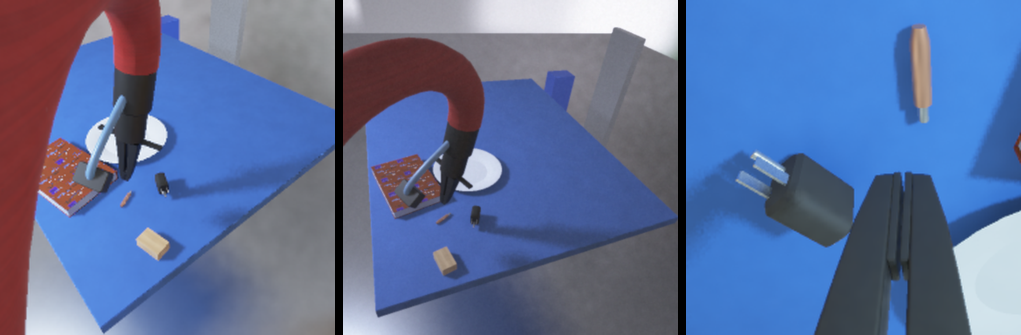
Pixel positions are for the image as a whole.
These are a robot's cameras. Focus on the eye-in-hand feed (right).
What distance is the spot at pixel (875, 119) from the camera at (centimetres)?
19.2
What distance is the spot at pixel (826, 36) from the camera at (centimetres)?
16.4
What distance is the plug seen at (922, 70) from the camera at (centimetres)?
16.2
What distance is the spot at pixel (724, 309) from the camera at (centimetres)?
31.6
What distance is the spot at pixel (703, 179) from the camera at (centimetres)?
22.5
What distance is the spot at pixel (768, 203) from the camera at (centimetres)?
19.2
